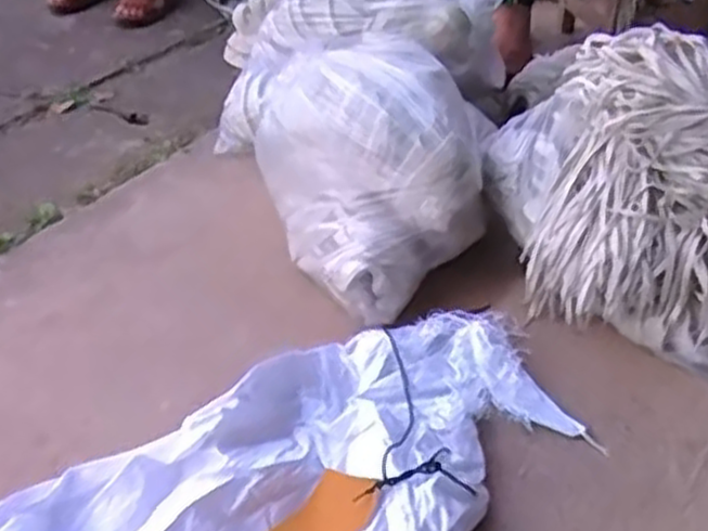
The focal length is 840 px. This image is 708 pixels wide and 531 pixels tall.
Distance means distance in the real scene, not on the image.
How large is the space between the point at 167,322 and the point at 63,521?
1.191ft

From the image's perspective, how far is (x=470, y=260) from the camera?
1.356 m

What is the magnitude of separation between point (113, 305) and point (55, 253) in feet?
0.714

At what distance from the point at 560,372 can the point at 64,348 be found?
70.0 centimetres

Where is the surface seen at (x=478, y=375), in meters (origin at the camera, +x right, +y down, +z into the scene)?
(0.164, 0.145, 1.103)

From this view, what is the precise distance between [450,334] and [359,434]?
24.7 centimetres

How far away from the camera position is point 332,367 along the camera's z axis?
1129 millimetres

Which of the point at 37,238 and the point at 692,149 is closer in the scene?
the point at 692,149

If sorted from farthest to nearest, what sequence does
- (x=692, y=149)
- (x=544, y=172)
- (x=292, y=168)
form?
(x=292, y=168) → (x=544, y=172) → (x=692, y=149)

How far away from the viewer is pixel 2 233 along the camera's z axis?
1483 millimetres

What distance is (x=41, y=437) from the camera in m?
1.109

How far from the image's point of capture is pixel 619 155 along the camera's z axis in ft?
3.828

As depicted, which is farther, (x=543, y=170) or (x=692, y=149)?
(x=543, y=170)

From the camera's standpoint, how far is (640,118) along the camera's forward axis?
1147 mm

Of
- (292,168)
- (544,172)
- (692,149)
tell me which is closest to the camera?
(692,149)

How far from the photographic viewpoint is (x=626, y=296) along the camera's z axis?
111.3 cm

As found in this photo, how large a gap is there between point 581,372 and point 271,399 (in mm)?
422

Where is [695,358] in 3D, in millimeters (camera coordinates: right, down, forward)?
(453, 123, 1109)

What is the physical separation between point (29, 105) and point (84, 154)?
1.002ft

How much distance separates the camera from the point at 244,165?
1.646 m

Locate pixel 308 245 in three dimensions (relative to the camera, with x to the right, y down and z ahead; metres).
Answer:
(-0.071, -0.031, 1.322)

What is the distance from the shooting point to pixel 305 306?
1361mm

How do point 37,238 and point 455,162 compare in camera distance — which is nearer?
point 455,162
